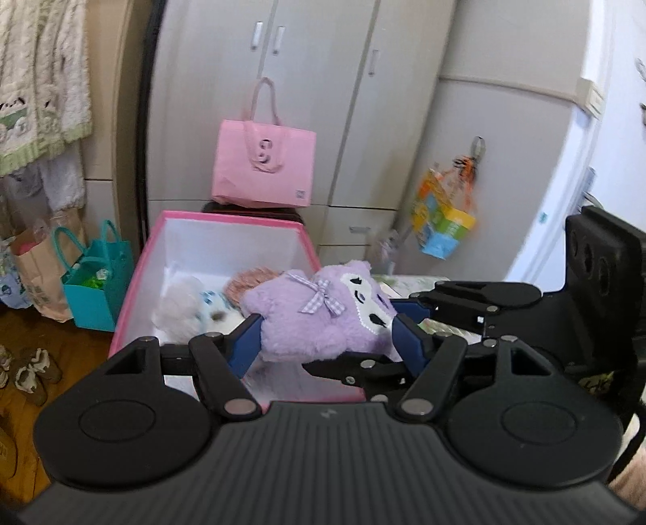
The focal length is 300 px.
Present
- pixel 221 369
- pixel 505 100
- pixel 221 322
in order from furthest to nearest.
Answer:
pixel 505 100, pixel 221 322, pixel 221 369

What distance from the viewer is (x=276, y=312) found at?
14.6cm

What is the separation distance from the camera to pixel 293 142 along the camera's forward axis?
0.930 metres

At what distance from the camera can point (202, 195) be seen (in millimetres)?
1005

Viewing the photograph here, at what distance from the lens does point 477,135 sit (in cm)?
90.5

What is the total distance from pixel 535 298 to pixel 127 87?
1.284 metres

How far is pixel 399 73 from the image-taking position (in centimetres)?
99.1

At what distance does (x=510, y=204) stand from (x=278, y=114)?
31.62 inches

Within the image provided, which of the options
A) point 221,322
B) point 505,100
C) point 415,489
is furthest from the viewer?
point 505,100

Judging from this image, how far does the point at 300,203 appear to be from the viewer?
965 millimetres

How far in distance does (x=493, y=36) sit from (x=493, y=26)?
5.6 cm

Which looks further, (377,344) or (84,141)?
(84,141)

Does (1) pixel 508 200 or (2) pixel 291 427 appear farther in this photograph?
(1) pixel 508 200

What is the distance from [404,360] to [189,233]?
369 mm

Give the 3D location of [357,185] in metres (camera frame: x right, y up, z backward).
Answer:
(0.127, 0.263, -1.212)

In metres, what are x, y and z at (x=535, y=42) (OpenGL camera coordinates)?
(0.655, 0.648, -0.597)

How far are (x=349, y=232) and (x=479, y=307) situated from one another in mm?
1156

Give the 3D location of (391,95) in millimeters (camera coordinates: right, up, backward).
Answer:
(252, 592, -1036)

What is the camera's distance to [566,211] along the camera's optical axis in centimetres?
69.3

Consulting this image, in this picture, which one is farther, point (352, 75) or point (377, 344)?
point (352, 75)

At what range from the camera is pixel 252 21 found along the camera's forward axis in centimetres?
73.4

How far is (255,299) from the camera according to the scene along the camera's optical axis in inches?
6.08

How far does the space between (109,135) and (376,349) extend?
1.177 meters
